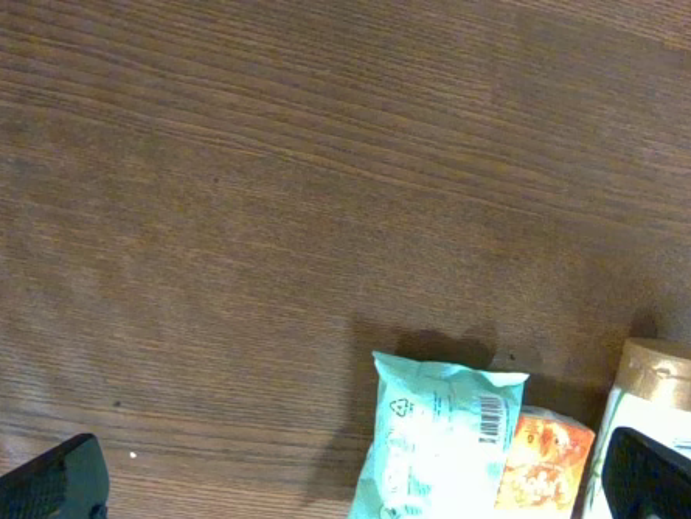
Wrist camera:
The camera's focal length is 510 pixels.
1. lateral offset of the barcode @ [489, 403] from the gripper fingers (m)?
right: 0.066m
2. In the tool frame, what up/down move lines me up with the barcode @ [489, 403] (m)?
down: 0.094m
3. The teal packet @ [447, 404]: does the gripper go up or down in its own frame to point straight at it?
down
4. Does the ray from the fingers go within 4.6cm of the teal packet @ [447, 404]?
no
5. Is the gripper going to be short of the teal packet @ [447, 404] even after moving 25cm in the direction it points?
no
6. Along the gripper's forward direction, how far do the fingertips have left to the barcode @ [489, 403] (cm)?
13.0cm
